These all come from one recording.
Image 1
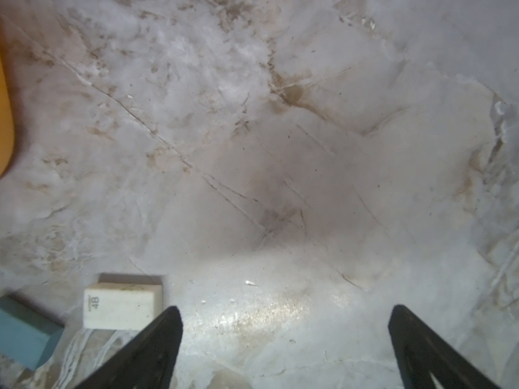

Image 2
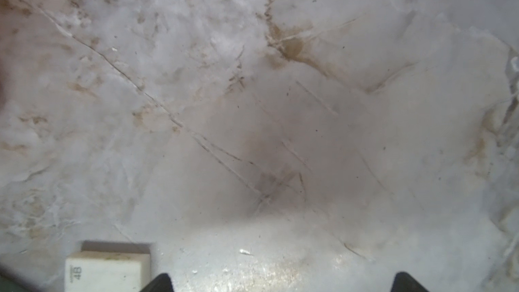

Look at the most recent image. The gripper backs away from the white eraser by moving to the right.
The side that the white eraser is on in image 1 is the left.
